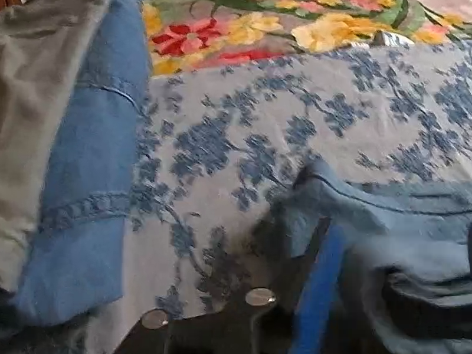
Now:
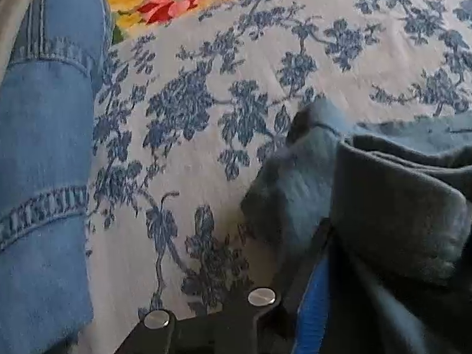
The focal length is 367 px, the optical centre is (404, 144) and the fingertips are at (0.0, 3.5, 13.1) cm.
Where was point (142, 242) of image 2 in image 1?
[165, 247]
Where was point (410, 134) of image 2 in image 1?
[384, 194]
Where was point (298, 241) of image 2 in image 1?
[295, 255]
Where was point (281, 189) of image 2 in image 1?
[285, 220]
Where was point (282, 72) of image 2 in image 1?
[289, 132]
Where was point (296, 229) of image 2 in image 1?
[294, 249]
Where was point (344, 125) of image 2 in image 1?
[335, 180]
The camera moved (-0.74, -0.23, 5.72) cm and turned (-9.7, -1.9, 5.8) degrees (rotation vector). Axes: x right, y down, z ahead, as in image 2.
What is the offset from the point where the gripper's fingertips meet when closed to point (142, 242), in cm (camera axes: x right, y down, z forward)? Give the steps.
Same point in image 1: (165, 247)
Lens distortion: too large to triangulate
Estimated depth ~ 13.9 cm
Right of the camera ~ -12.7 cm
Down from the camera ~ 4.8 cm
Offset = (right, down, depth) - fingertips = (-12.7, 4.8, 13.9) - (0.0, 3.5, 13.1) = (-12.7, 1.3, 0.8) cm
If I closed now, would that point be between the fingertips? no
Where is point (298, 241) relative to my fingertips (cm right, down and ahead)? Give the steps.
Same point in image 1: (295, 255)
Lens distortion: too large to triangulate
Estimated depth ~ 11.7 cm
Right of the camera ~ -3.6 cm
Down from the camera ~ 3.3 cm
Offset = (right, down, depth) - fingertips = (-3.6, 3.3, 11.7) - (0.0, 3.5, 13.1) = (-3.6, -0.2, -1.4) cm
If I closed now, would that point be between the fingertips? maybe
